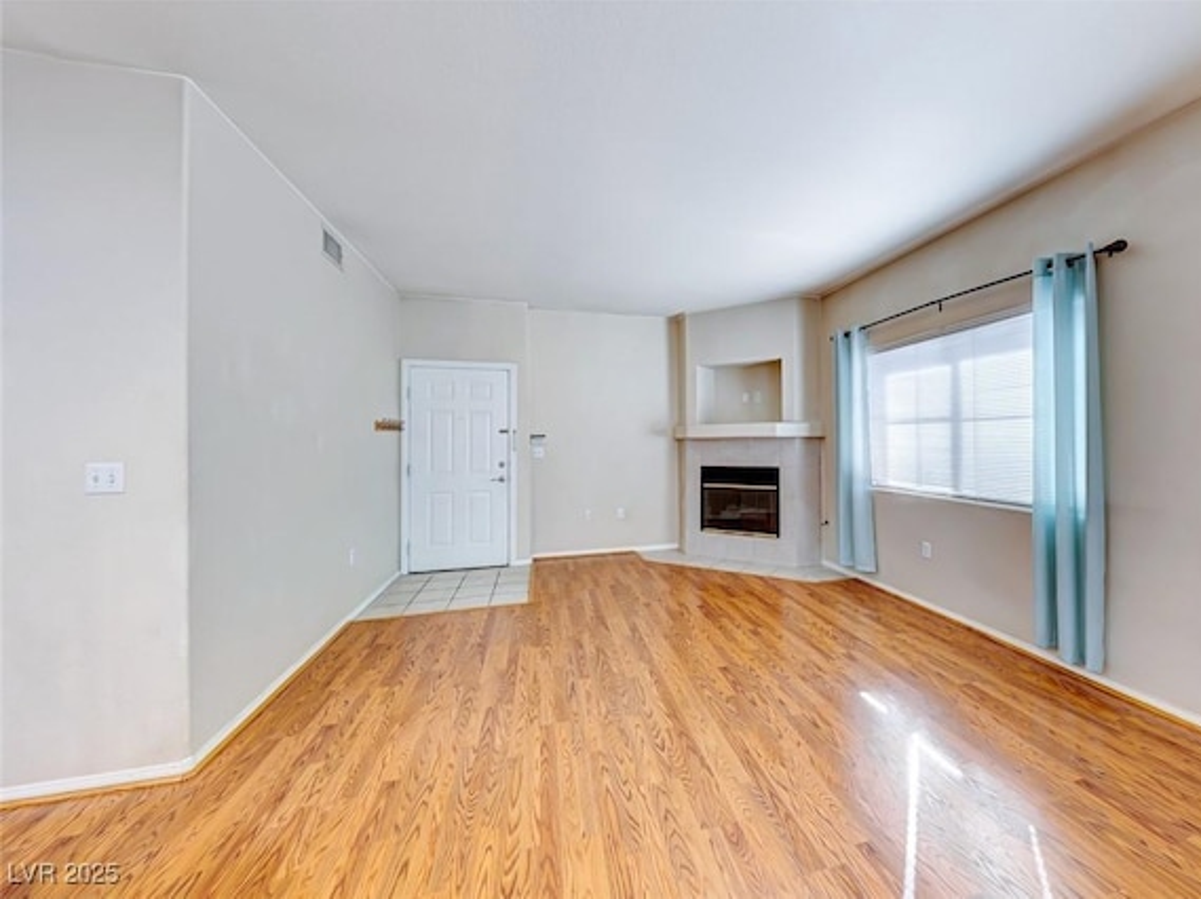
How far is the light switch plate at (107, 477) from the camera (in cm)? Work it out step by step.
Endpoints: (84, 477), (125, 477)
Physical size ~ 14.1 cm
Size in pixels = 125 - 84 = 41 px
Focal length ~ 510 px
Distance = focal length * physical size / size in pixels = 510 * 14.1 / 41 = 175.4 cm
